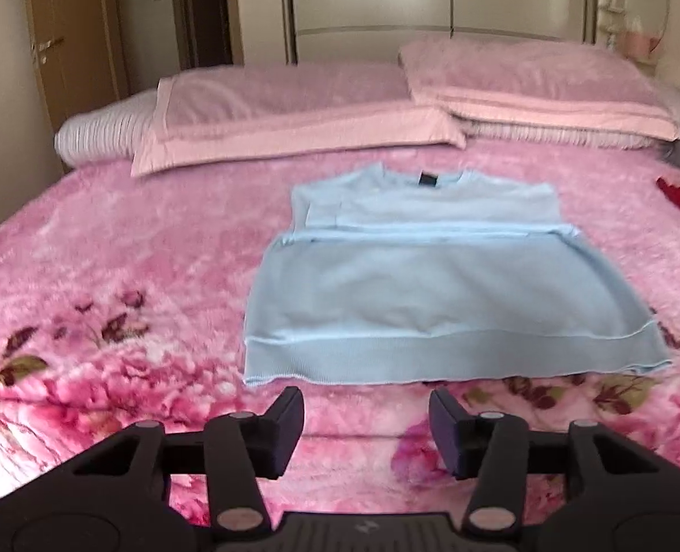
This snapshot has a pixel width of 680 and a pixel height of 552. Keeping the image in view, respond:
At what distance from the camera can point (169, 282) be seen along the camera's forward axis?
52.9 cm

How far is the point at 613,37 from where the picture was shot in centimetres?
168.1

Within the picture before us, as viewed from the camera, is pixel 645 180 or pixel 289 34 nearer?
pixel 645 180

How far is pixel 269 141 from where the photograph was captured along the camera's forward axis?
901 millimetres

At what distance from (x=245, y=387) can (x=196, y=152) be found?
0.683 metres

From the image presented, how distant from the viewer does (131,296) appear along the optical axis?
0.504m

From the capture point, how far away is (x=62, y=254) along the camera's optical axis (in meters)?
0.628

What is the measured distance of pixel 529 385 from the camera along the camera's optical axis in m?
0.346

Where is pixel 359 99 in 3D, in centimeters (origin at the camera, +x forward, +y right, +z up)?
(90.2, 4.0, 39.3)

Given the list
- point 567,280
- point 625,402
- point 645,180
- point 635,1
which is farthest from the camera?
point 635,1

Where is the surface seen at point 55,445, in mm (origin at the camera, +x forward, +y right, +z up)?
(338, -289, -165)

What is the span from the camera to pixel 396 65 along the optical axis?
106.0 cm

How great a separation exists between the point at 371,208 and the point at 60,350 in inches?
18.77

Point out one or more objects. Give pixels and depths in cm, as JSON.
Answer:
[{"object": "bed", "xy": [86, 269], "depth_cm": 57.8}, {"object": "light blue sweatshirt", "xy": [433, 281], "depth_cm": 47.8}]

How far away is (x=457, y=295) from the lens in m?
0.450

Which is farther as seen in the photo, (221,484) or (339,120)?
(339,120)

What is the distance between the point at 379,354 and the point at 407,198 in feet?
1.204

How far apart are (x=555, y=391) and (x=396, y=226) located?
33.0 centimetres
